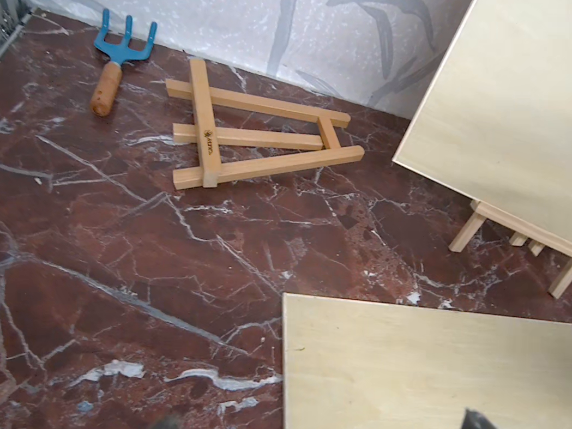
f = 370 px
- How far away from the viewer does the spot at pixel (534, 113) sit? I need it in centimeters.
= 42.8
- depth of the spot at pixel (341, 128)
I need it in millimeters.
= 625
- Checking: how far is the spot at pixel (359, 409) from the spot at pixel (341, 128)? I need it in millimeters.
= 417
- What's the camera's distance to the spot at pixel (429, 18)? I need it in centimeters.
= 60.8
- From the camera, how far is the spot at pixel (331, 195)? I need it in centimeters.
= 52.8
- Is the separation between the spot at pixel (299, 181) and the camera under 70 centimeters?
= Yes
